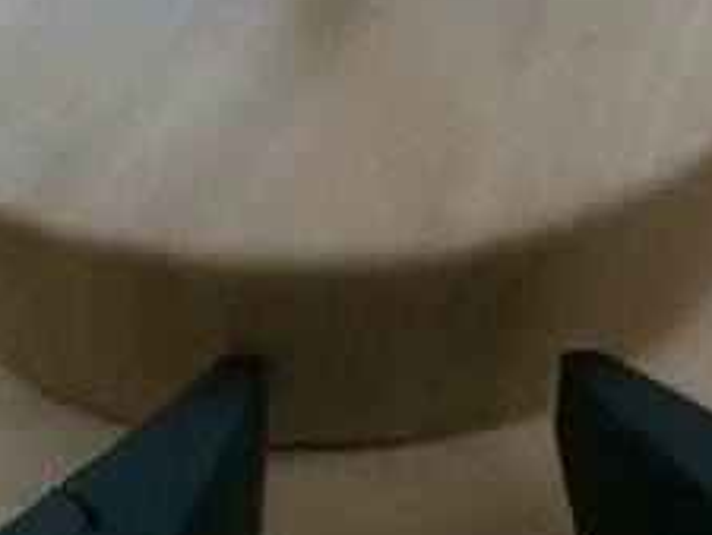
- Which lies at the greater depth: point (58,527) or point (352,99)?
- Point (352,99).
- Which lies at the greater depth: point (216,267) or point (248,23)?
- Point (248,23).
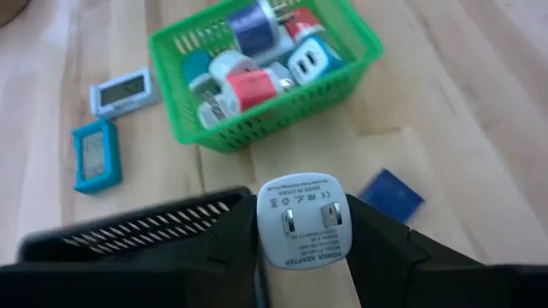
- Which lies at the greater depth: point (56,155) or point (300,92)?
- Point (56,155).
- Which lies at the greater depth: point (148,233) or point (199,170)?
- Point (199,170).
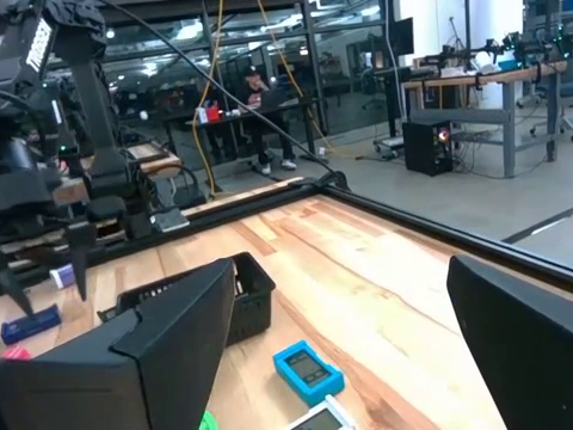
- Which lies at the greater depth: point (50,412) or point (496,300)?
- Point (496,300).
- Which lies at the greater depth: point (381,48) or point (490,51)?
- Point (381,48).
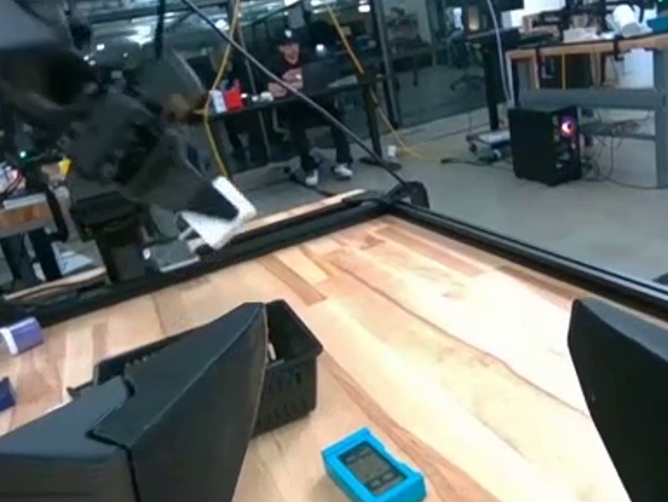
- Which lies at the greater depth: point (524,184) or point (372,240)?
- Point (524,184).
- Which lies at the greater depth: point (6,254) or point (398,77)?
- Point (398,77).
